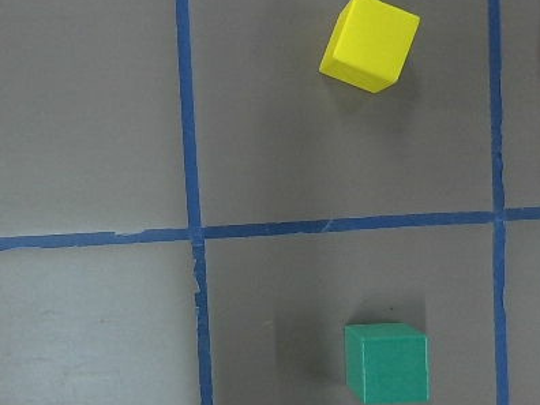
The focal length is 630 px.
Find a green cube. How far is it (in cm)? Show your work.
Location: (387, 353)
Edge pixels: (346, 365), (426, 361)
Size in the image = √((426 - 346)² + (365 - 361)²) = 80 px
Actual size ≈ 6.1 cm
Distance from the camera = focal length × actual size / size in the image = 630 × 6.1 / 80 = 48.0 cm
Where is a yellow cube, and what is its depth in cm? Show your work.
Location: (372, 37)
Edge pixels: (353, 85), (385, 4)
Size in the image = √((385 - 353)² + (85 - 4)²) = 87 px
Actual size ≈ 6.1 cm
Distance from the camera = focal length × actual size / size in the image = 630 × 6.1 / 87 = 44.2 cm
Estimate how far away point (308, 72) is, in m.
0.490
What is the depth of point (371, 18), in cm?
44.1
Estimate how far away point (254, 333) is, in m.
0.500
